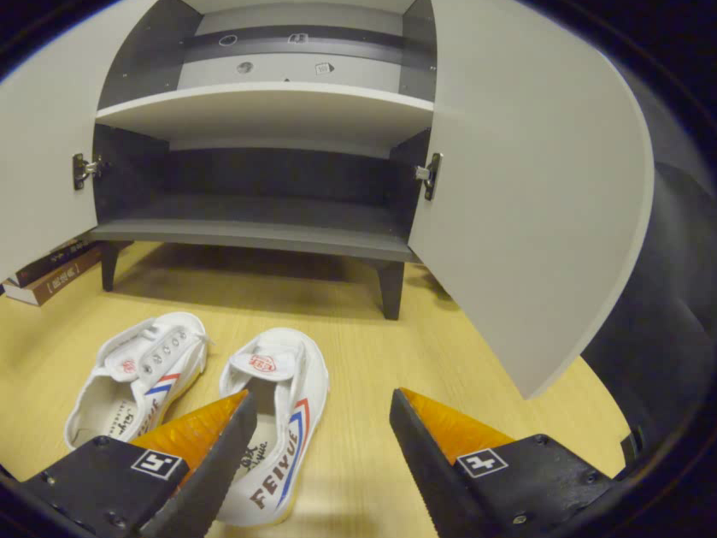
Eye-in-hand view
(1) How far is the spot at (124, 397) located from the spot at (448, 205)? (Unit: cm) Number only.
Solution: 34.2
(2) Work out how far the spot at (111, 239) is from the camera's viewpoint. (Unit: cm) Number only.
Solution: 24.0
(3) I'd like the distance from the camera to the spot at (124, 397). (Unit: cm) Number only.
Solution: 13.0
(4) By what amount is the spot at (193, 215) deeper than the spot at (448, 205)? (Unit: cm) Number only.
Solution: 9.1
(5) From the camera, how far is the spot at (173, 105)? (Unit: cm) Number only.
Solution: 21.4
